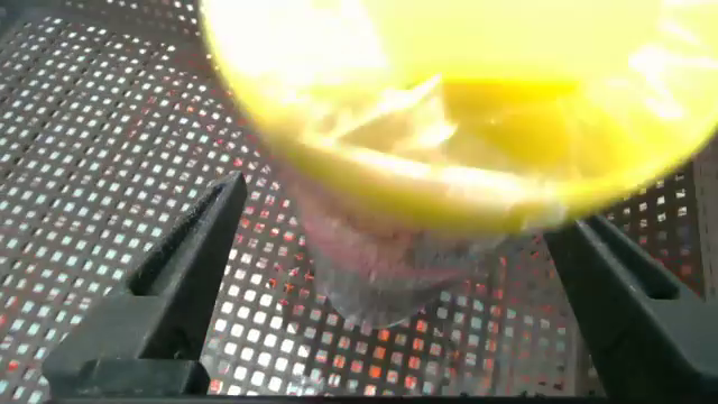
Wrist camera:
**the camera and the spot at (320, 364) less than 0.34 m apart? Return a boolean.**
true

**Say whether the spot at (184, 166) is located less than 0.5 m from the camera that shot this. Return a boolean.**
true

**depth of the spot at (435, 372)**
That's 0.238 m.

